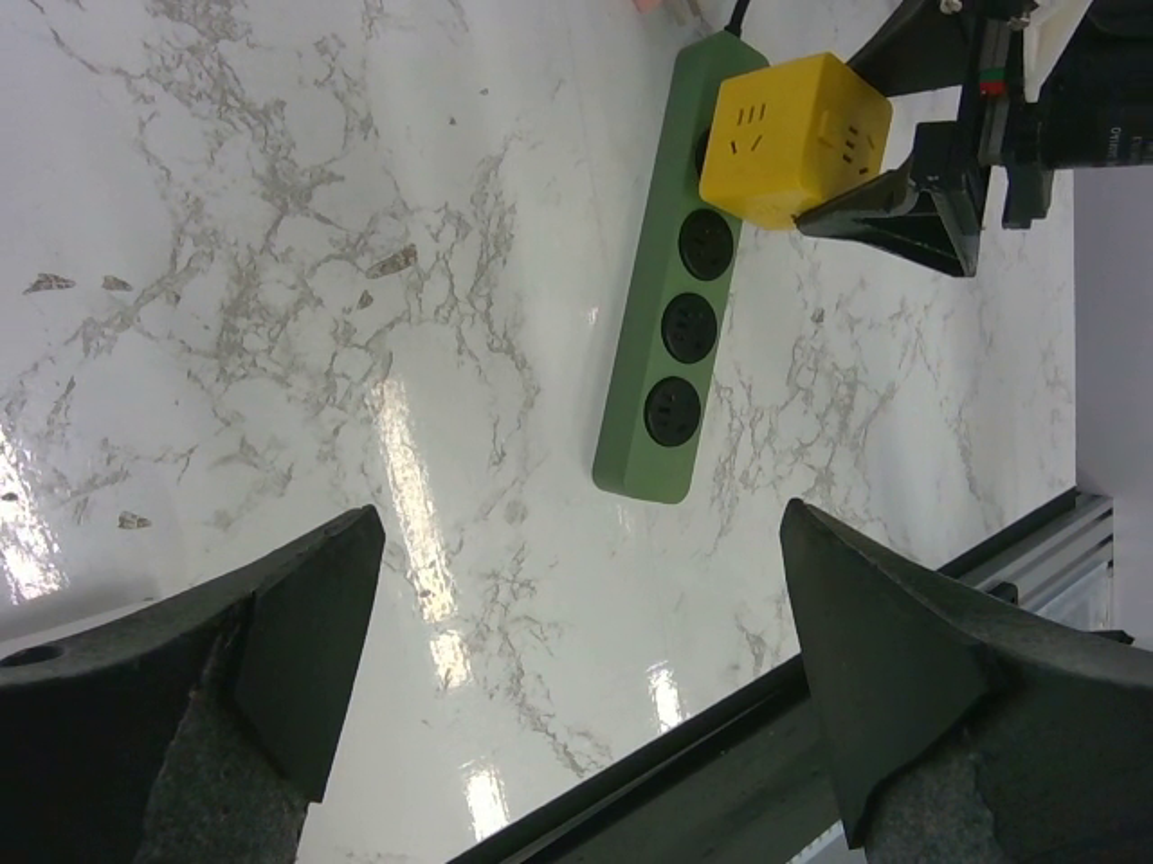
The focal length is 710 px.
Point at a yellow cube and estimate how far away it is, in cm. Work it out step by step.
Pixel: (798, 135)
Endpoints: (779, 227), (815, 56)
Apparent span = sqrt((815 - 779)**2 + (227 - 56)**2) = 175 px
True span ~ 7.5 cm
Depth = focal length * true span / apparent span = 710 * 7.5 / 175 = 30.4 cm
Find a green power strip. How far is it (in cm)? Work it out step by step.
Pixel: (687, 251)
Endpoints: (637, 256), (731, 275)
Apparent span = sqrt((731 - 637)**2 + (275 - 256)**2) = 96 px
True span ~ 5.2 cm
Depth = focal length * true span / apparent span = 710 * 5.2 / 96 = 38.5 cm
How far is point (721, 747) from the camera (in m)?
0.460
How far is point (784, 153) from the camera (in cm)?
30.3
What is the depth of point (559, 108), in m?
0.349
